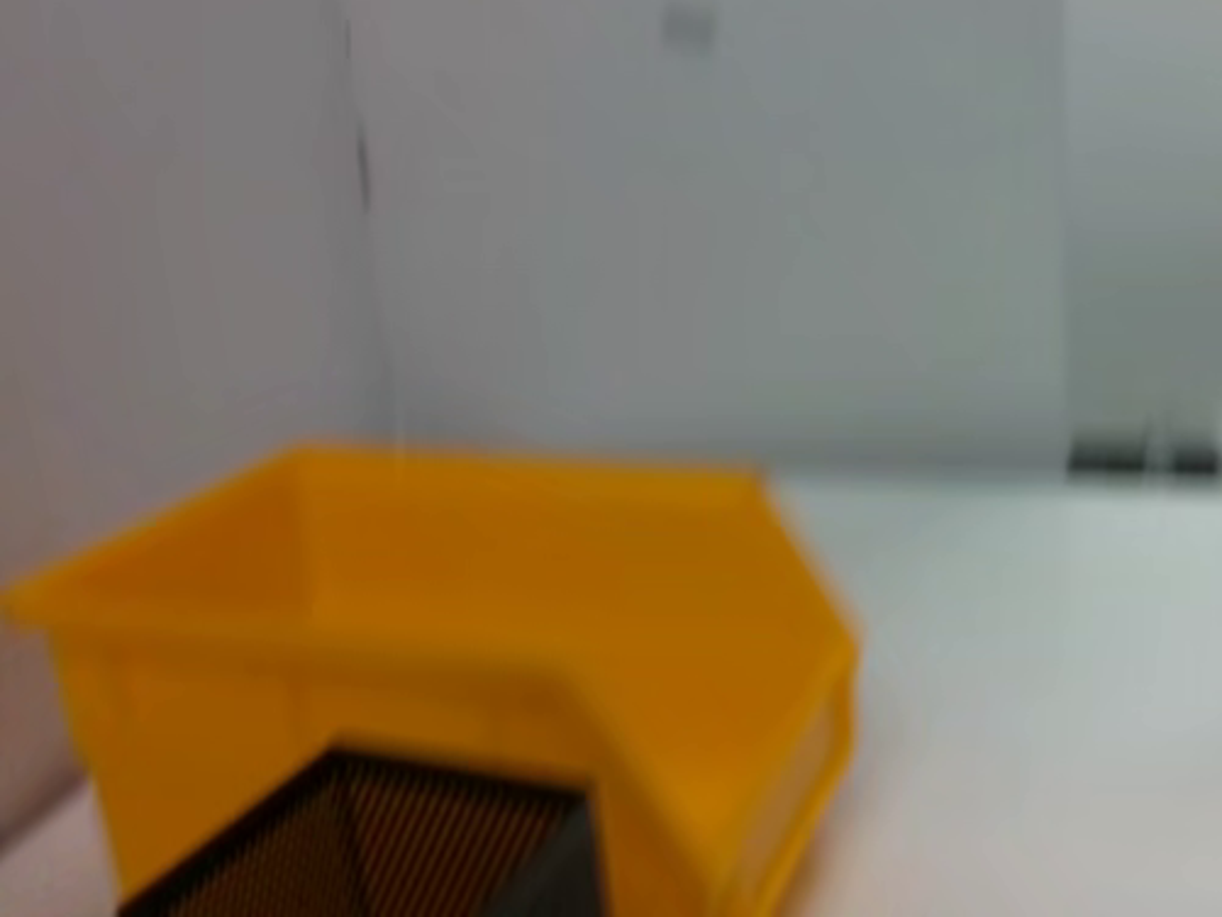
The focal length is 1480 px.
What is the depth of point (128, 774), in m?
0.435
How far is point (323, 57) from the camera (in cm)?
79.2
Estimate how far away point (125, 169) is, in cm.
60.8
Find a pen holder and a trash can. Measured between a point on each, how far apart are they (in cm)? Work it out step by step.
Pen holder: at (369, 847), depth ~ 35.5 cm
Trash can: at (491, 652), depth ~ 37.1 cm
Difference across the image ~ 4.9 cm
Depth difference = 37.1 - 35.5 = 1.6 cm
Distance = sqrt(difference across the image**2 + depth difference**2) = sqrt(4.9**2 + 1.6**2) = 5.2 cm
